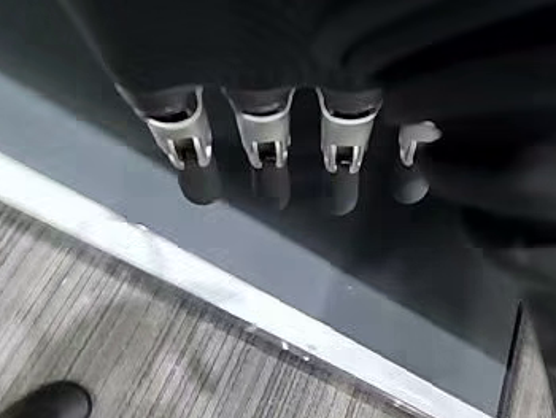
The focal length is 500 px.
Can you tell me which is farther away, the surface at (37,186) or the surface at (532,172)?
surface at (37,186)
Depth reading at the surface at (283,277) in cm? Digits only.
51.4
Tell me how far into the scene the surface at (480,62) sits, measured from the camera. Give it in cm. Digits only.
5.7
what is the distance from camera to the surface at (220,240) minus the distance to the surface at (223,43)
Give it in cm. Digits only.
41.9
Looking at this photo, what's the depth of the surface at (393,328) in cm? Digits only.
54.1
Between the surface at (393,328) and the surface at (480,62), what's the distance in cm? Digits only.
51.8
I'm wondering how far the surface at (283,277) is from the surface at (220,240). Give it in cm. Digits only.
7.5
